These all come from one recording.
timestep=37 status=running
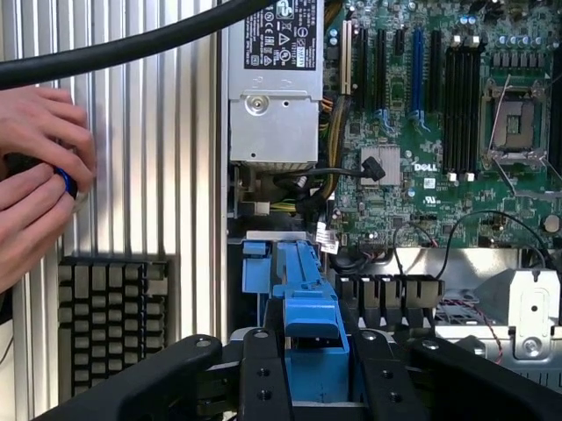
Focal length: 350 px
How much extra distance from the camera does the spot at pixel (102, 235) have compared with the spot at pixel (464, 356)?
The spot at pixel (102, 235) sits 13 inches further back.
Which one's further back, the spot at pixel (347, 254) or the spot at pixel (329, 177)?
It would be the spot at pixel (347, 254).
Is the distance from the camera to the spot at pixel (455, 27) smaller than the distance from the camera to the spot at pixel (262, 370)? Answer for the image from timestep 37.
no
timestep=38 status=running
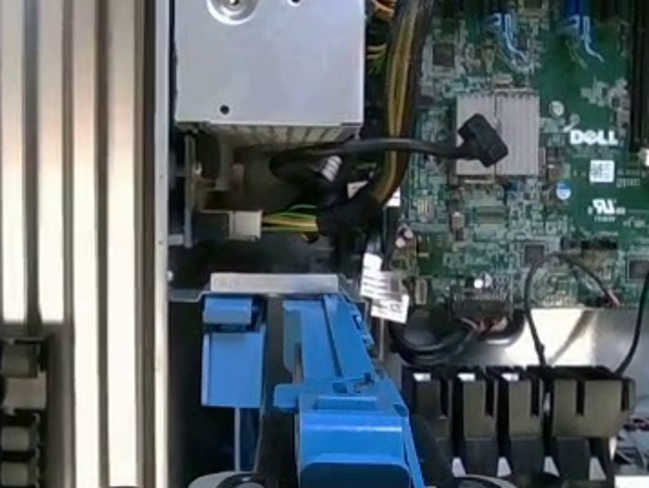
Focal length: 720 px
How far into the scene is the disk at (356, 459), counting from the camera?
Roughly 5 inches.
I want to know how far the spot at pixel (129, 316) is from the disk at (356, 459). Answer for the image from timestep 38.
roughly 12 inches
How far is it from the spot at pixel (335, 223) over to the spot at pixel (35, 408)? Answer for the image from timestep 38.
Close to 8 inches.
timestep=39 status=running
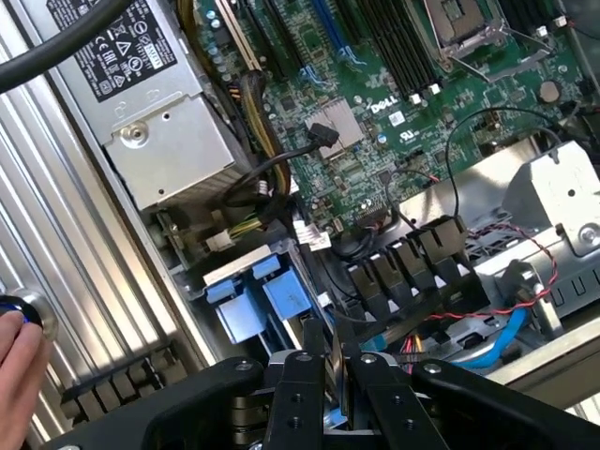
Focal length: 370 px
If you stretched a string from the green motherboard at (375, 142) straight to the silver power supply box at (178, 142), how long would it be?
Around 8 inches.
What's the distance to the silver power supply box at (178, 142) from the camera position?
8 inches or so.
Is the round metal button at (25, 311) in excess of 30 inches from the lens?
no
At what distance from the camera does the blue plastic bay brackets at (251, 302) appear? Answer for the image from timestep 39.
9 inches from the camera.
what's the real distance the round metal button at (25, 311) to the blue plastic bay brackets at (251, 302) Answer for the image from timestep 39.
About 11 inches apart.
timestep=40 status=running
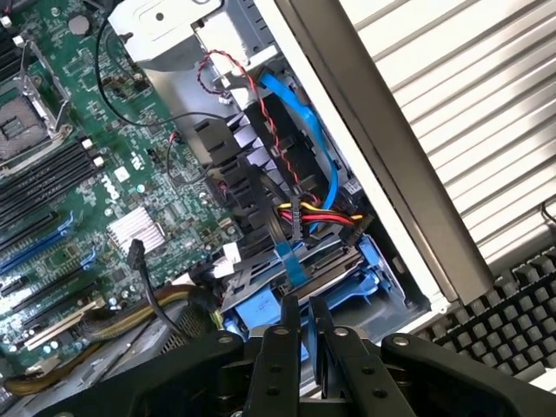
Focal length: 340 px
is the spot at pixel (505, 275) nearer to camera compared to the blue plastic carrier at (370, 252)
no
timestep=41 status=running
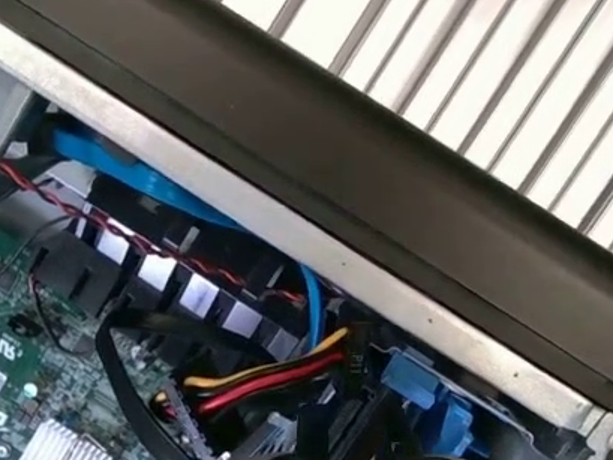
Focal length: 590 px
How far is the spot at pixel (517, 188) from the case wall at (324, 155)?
It's about 8 inches.
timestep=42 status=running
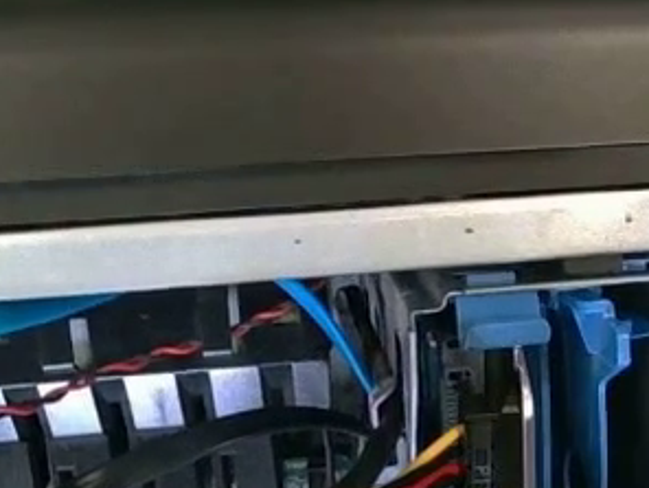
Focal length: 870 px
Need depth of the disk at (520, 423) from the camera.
Its depth is about 7 inches.
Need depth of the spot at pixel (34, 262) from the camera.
That's 6 inches.
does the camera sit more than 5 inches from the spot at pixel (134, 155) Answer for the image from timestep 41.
yes
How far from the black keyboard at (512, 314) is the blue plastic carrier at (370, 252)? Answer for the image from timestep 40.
About 10 inches, straight-line.
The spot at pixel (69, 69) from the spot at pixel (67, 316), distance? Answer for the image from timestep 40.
It comes to 10 inches.
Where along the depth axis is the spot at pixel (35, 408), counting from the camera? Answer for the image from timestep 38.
The camera is 15 inches from the spot at pixel (35, 408).
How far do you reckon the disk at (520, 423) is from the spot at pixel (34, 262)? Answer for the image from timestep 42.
It's about 4 inches.
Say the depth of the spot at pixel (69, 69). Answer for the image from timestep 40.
It's 14 inches away.
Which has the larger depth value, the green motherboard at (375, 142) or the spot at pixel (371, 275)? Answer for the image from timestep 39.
I think the green motherboard at (375, 142).
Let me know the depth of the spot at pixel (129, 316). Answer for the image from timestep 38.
Around 16 inches.
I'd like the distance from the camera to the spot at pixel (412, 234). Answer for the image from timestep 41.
It's roughly 6 inches from the lens.
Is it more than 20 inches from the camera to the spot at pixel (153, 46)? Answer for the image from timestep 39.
no
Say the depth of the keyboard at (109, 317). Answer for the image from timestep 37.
The depth is 15 inches.
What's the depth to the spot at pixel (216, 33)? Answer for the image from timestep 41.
6 inches from the camera.
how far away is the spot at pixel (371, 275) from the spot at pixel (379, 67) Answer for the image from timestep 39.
Best guess: 8 inches.
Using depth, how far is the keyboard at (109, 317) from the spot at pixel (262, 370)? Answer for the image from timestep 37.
Roughly 14 inches in a straight line.
